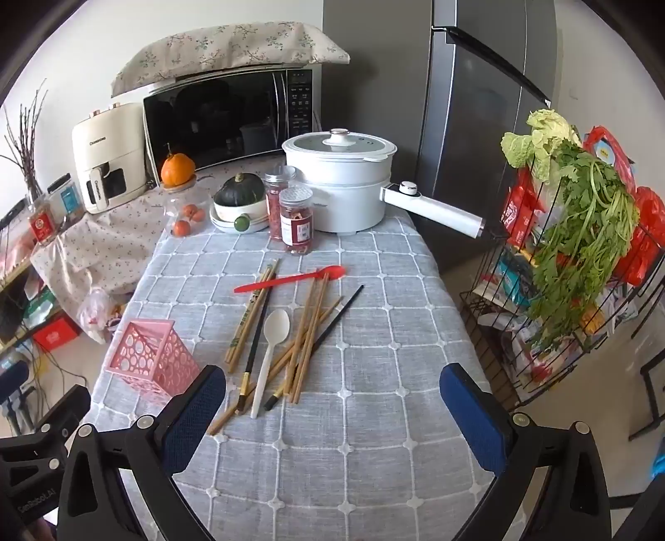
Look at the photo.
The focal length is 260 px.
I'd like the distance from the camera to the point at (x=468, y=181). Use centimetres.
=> 62.1
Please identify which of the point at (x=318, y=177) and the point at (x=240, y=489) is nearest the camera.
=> point at (x=240, y=489)
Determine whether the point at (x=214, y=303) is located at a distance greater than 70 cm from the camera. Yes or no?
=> no
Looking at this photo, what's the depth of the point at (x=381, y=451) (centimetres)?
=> 23.7
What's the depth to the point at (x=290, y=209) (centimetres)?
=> 40.7
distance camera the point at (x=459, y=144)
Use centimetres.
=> 50.5
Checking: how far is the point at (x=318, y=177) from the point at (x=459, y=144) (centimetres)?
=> 38.7
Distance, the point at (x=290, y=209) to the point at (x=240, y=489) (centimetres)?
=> 40.4
